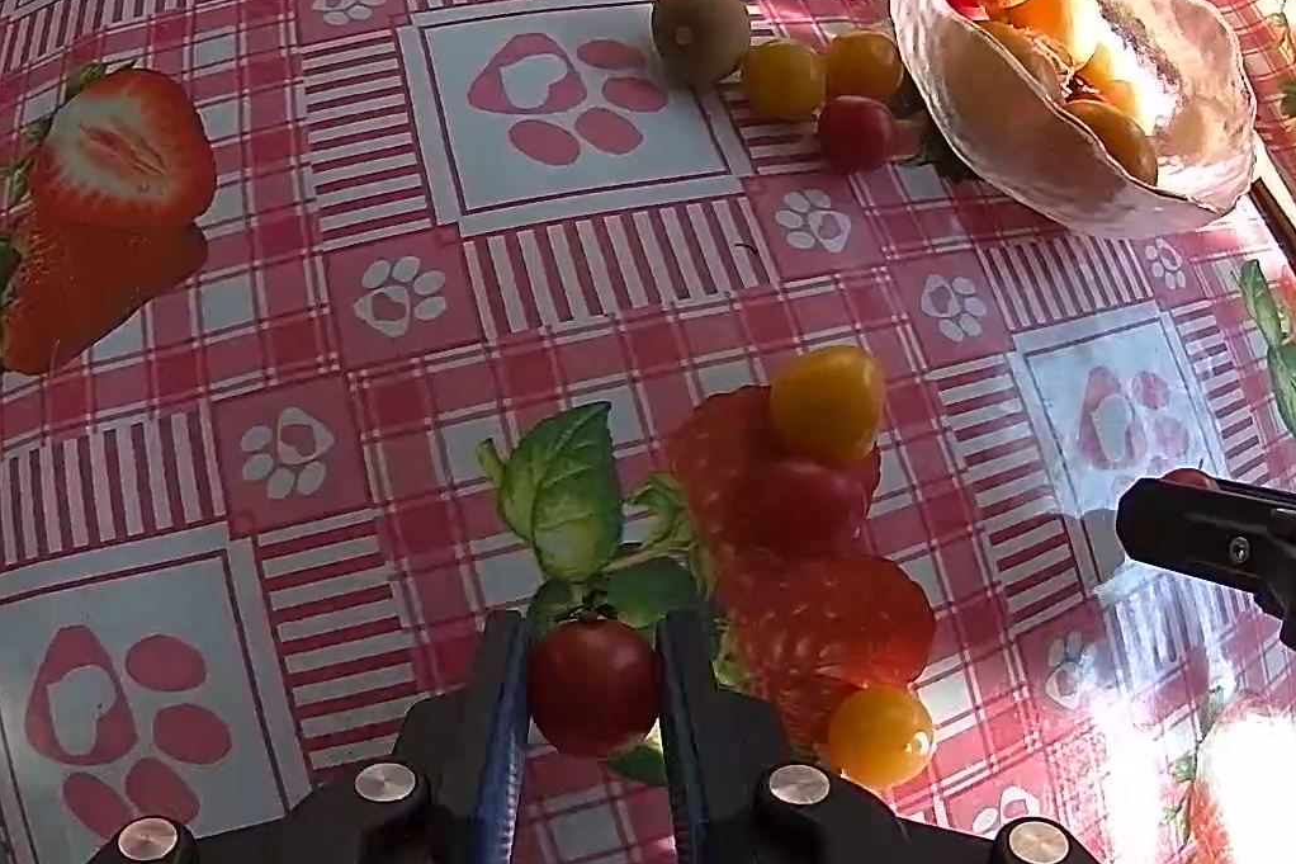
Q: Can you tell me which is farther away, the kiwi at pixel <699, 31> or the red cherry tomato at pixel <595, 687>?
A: the kiwi
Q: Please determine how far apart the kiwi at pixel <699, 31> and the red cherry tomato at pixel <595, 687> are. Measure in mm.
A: 149 millimetres
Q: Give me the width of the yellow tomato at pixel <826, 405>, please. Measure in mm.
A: 24 millimetres
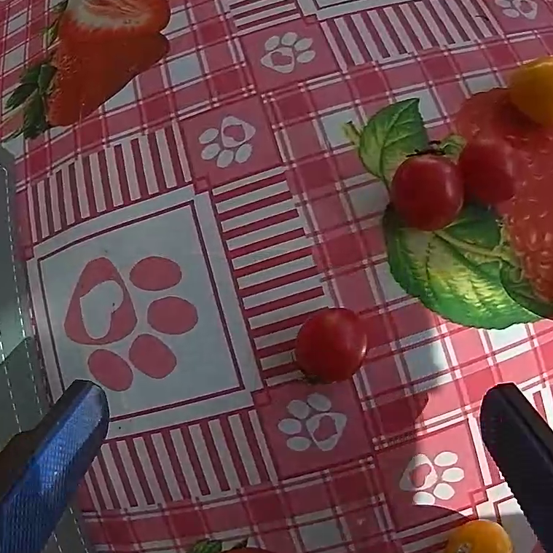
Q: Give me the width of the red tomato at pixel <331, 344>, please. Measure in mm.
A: 20 millimetres
